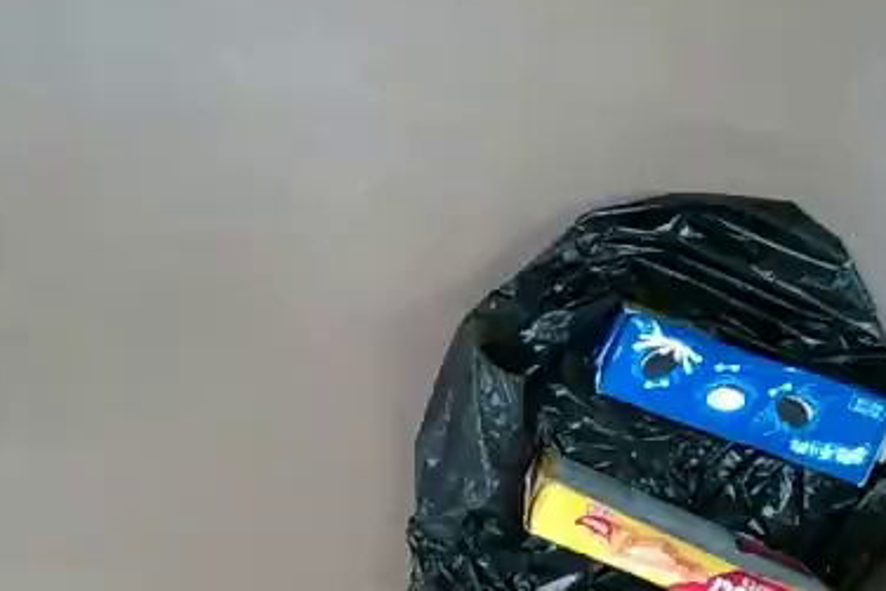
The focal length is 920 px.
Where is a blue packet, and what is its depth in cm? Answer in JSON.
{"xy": [830, 427], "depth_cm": 54.1}
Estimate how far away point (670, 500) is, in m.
0.613
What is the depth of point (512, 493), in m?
0.565
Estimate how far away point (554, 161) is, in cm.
55.7
